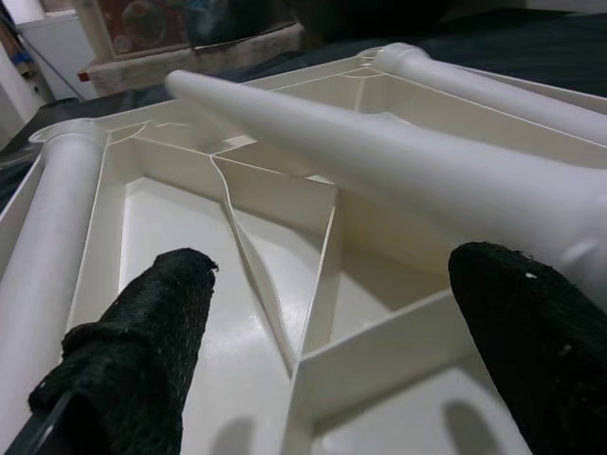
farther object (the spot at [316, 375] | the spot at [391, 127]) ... spot at [391, 127]
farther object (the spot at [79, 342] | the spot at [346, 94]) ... spot at [346, 94]
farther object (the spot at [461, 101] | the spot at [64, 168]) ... spot at [461, 101]
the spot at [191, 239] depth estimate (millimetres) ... 244
